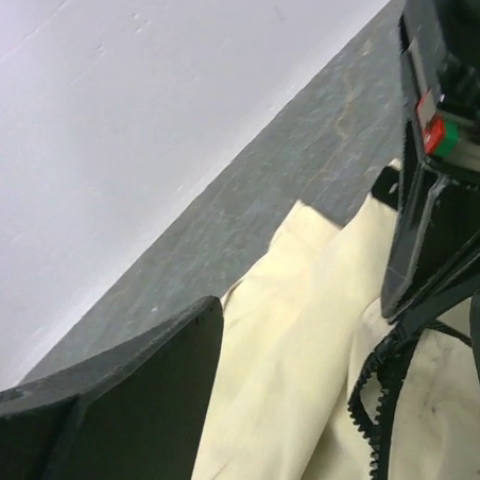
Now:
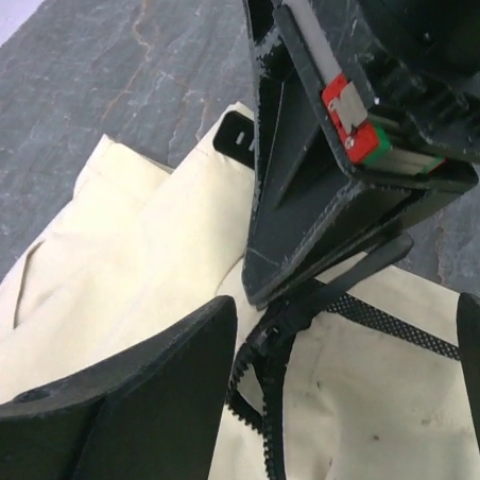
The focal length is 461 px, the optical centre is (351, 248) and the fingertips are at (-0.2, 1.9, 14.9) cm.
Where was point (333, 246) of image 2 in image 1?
[446, 258]
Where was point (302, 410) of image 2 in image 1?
[412, 428]
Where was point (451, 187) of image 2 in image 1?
out of view
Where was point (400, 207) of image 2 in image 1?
out of view
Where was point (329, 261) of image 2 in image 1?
[448, 276]
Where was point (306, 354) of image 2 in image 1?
[422, 373]
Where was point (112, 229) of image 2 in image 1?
[290, 273]
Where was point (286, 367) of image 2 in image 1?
[402, 382]
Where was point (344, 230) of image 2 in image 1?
[449, 237]
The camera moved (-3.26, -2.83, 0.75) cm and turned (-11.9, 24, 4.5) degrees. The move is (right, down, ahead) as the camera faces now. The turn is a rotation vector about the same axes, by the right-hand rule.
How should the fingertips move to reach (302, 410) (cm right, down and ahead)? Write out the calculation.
Match in image 1: (412, 428)
Lens distortion: small
Without the rotation = (412, 428) rotated by (11.9, -24, -4.5) degrees = (227, 329)
Parallax in y = 329 - 410 = -81 px
Pixels from centre = 329 - 248 = 81 px
Depth = (focal length * move down - pixels from centre * move ahead) / parallax = (461 * (-2.83) - 81 * 0.75) / (-81) = (-1304.63 - 60.75) / (-81) = -1365.38 / (-81) = 16.9 cm
Right of the camera = (x - centre x) * depth / focal length = (302 - 351) * 16.9 / 461 = -1.8 cm
Down from the camera = (y - centre y) * depth / focal length = (410 - 248) * 16.9 / 461 = 5.9 cm
Offset = (right, down, depth) - fingertips = (-1.8, 5.9, 16.9) - (-0.2, 1.9, 14.9) = (-1.6, 4.0, 2.0) cm
Is that point where the fingertips would close? no
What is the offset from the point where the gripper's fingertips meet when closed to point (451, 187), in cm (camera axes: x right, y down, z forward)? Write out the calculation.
Match in image 1: out of view, so can't triangulate
Depth by eye ≈ 13.1 cm
Right of the camera = (x - centre x) * depth / focal length = (451 - 351) * 13.1 / 461 = 2.8 cm
Down from the camera = (y - centre y) * depth / focal length = (187 - 248) * 13.1 / 461 = -1.7 cm
Offset = (right, down, depth) - fingertips = (2.8, -1.7, 13.1) - (-0.2, 1.9, 14.9) = (3.0, -3.6, -1.8) cm
Is that point where the fingertips would close? no
